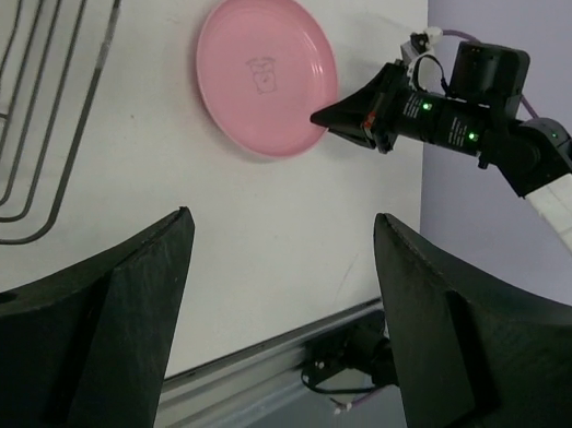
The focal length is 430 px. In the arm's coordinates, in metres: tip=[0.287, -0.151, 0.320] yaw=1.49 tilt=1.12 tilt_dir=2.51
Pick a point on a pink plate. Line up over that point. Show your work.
Pink plate: at (265, 71)
Where the gripper would land: (24, 185)
Offset right in the picture ≈ 0.260 m
Offset up in the picture ≈ 0.138 m
Picture right, in the arm's axes = (cos(yaw), sin(yaw)) = (cos(1.49), sin(1.49)) = (0.081, 0.997)
Picture up, in the arm's axes = (-sin(yaw), cos(yaw)) = (-0.997, 0.081)
Move = offset right × picture right + offset up × picture up = 0.260 × (0.081, 0.997) + 0.138 × (-0.997, 0.081) = (-0.117, 0.270) m
Target = tip + move = (0.287, -0.151) + (-0.117, 0.270) = (0.170, 0.119) m
Distance to move = √((-0.117)² + 0.270²) = 0.294 m
Already lined up (within 0.02 m)? 0.294 ≥ 0.02, so no
